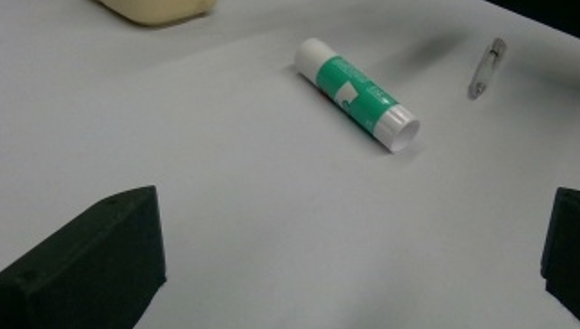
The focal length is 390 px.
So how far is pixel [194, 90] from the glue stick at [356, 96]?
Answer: 0.099 m.
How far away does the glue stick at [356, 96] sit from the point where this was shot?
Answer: 0.236 m.
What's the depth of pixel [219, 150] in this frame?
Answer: 0.211 m.
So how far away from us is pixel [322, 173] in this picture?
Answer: 0.211 m.
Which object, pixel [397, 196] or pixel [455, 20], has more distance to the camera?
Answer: Pixel [455, 20].
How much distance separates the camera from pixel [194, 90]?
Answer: 0.245 m.
